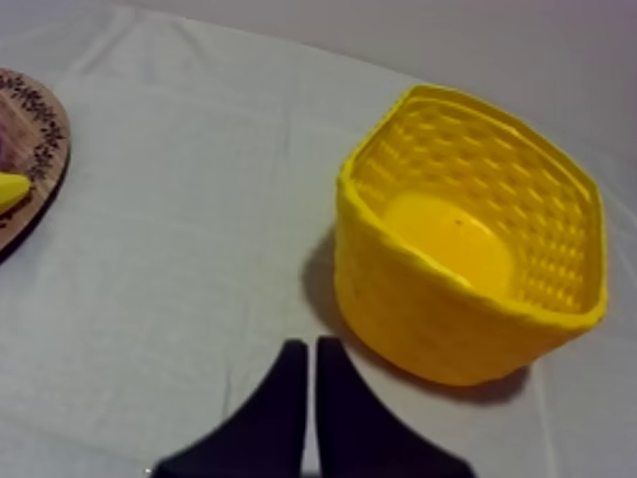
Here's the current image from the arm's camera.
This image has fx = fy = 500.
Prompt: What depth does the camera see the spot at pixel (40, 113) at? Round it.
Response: About 38 cm.

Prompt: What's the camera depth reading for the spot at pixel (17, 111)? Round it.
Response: It's roughly 37 cm from the lens.

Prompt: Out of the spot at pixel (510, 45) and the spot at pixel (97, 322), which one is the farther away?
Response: The spot at pixel (510, 45) is the farther one.

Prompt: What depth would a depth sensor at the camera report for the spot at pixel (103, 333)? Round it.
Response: 28 cm from the camera.

